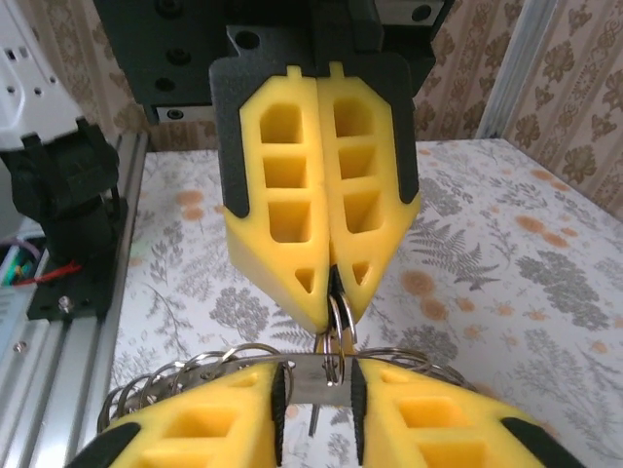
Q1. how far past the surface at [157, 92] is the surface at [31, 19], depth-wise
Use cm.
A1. 42.2 cm farther.

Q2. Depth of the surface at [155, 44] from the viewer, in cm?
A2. The depth is 10.2 cm.

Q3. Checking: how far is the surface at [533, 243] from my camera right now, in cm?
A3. The depth is 52.0 cm.

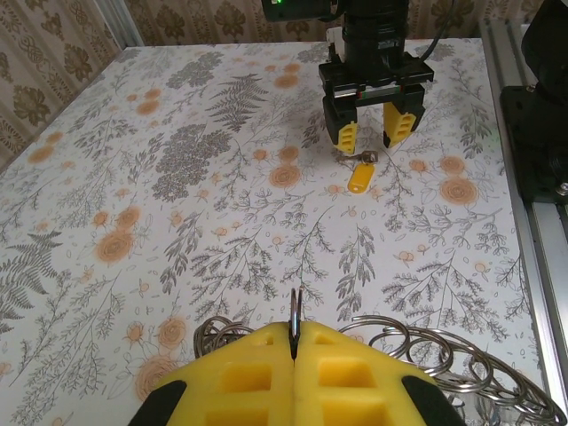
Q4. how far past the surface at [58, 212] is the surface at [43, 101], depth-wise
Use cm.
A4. 17.2 cm farther.

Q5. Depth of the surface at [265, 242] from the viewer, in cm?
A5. The depth is 37.8 cm.

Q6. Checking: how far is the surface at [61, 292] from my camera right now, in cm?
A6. The depth is 37.7 cm.

